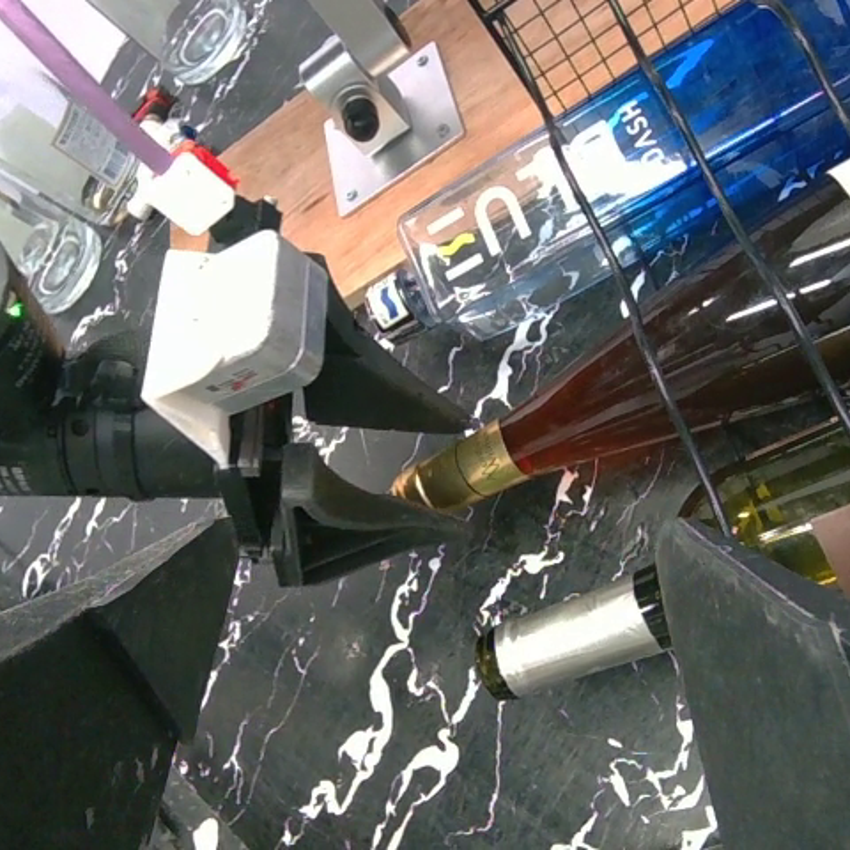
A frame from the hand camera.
In the image, does the wine rack at <576, 43> appear up or down from the blue bottle at <498, 239>?
(A) up
(B) down
A

Going sideways, which direction moves the gripper toward the wine rack at <576, 43>: right or left?
(A) left
(B) right
B

To line up sideways with the blue bottle at <498, 239>, should the gripper move to the left or to the right?
(A) left
(B) right
B

In the direction the gripper is pointing, would moving 30 cm leave the fingertips short of the blue bottle at <498, 239>?
(A) No
(B) Yes
A

